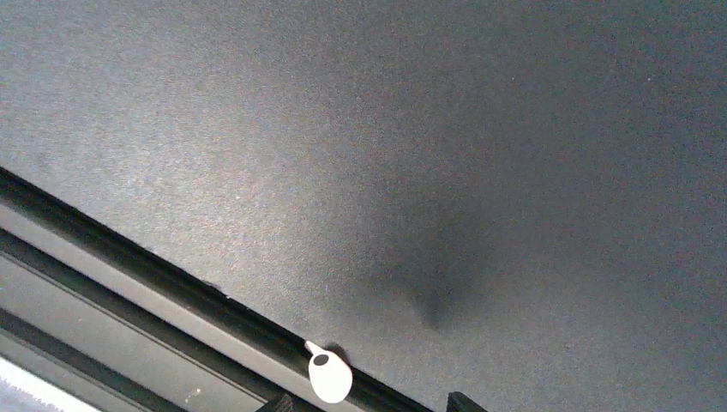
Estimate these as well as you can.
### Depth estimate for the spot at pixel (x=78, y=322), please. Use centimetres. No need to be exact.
approximately 14 cm

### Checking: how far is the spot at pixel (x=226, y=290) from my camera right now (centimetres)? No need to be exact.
approximately 14 cm

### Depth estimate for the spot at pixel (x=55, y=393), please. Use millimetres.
approximately 144 mm

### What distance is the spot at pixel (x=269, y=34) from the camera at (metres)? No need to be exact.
approximately 0.12 m

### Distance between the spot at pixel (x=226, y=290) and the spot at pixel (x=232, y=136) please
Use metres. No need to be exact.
approximately 0.06 m

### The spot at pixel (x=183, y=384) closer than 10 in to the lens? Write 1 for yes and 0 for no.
1

